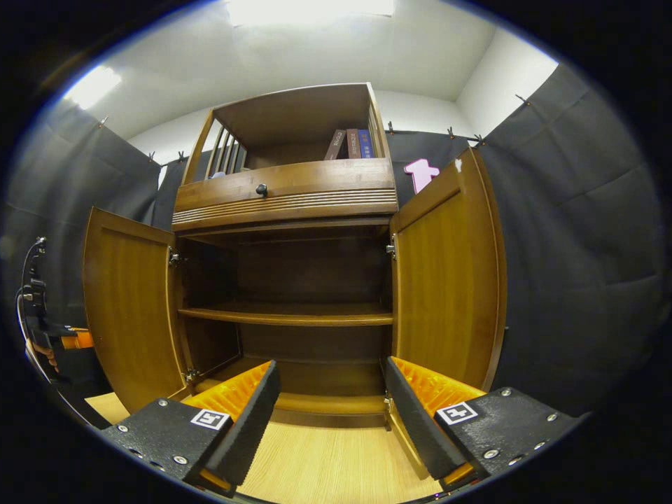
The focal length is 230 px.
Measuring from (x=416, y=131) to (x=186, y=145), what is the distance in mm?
2105

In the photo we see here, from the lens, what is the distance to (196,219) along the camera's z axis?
48.4cm

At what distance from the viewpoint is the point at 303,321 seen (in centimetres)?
48.2

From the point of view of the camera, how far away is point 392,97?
185.0 cm

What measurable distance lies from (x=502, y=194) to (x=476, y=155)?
1087 mm

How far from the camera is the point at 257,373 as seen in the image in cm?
11.8

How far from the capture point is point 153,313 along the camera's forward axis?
1.349 ft

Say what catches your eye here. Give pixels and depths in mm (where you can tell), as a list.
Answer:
- double-door shoe cabinet (291,279): 868 mm
- bare inner shelf (288,316)

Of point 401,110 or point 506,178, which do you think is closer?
point 506,178

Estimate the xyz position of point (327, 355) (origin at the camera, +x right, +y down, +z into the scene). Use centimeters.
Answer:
(-3.4, 49.5, 85.5)

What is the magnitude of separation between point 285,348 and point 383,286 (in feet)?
1.672

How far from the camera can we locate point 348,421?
49.5cm

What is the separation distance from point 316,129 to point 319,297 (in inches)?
32.12

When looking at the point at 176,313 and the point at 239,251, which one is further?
the point at 239,251

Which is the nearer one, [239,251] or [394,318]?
[394,318]

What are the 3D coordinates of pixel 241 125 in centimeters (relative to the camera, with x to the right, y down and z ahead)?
(-40.4, -62.8, 76.4)

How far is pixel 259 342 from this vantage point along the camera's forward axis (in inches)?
34.15

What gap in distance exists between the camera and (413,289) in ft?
1.158
